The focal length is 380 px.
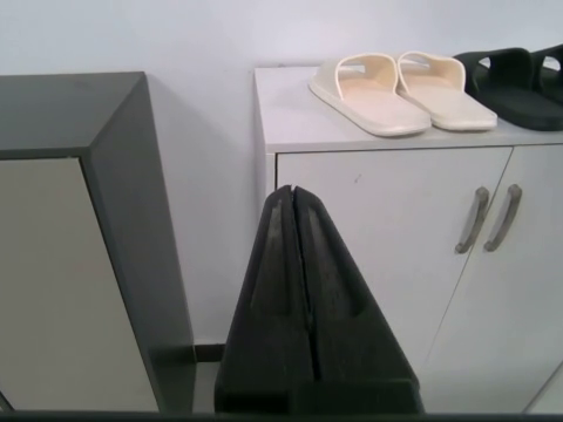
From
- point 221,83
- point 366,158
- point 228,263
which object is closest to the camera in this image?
point 366,158

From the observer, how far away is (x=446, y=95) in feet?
1.65

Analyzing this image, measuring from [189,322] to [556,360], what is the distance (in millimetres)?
827

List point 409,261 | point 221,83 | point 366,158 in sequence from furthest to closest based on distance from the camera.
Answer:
point 221,83 → point 409,261 → point 366,158

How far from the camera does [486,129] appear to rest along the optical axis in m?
0.45

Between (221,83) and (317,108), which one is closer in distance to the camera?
(317,108)

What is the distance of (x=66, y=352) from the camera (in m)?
0.60

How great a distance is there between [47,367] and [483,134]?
2.470ft

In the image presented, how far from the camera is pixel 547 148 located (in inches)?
18.17

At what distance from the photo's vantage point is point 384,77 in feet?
1.72

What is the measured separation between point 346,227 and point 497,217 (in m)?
0.20

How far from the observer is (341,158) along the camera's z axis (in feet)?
1.42

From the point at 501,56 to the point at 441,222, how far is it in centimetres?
25.2

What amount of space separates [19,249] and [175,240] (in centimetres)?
37.8

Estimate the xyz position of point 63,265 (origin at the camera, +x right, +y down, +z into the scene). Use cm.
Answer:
(-28.9, 7.2, 48.1)

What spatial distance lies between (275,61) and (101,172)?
1.253 ft

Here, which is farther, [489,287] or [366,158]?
[489,287]

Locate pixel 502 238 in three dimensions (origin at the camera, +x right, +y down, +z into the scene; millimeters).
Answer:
(296, 37, 522)

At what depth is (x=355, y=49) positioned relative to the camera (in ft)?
2.24

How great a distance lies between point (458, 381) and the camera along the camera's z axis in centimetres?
77.6

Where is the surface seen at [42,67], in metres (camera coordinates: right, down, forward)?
(-0.412, -0.248, 0.625)

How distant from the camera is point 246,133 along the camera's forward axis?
74.0cm

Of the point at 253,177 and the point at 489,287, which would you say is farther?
the point at 253,177
